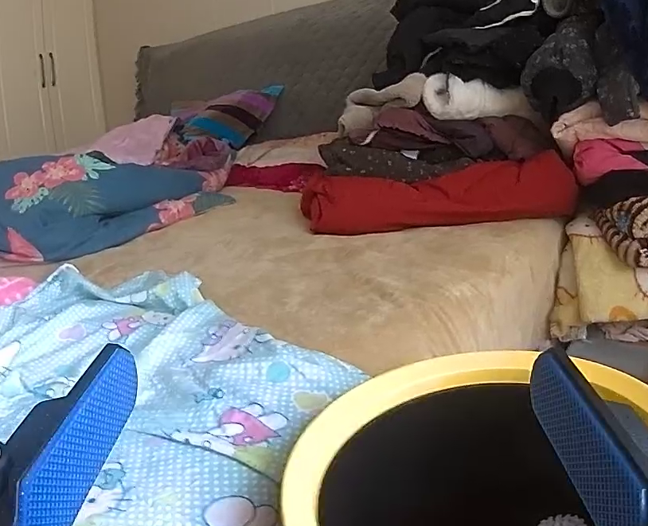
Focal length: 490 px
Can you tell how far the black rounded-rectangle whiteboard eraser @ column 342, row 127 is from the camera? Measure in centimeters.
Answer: not in the image
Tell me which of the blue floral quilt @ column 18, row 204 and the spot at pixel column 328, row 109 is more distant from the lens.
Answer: spot at pixel column 328, row 109
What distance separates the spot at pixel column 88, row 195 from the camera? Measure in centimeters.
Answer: 102.7
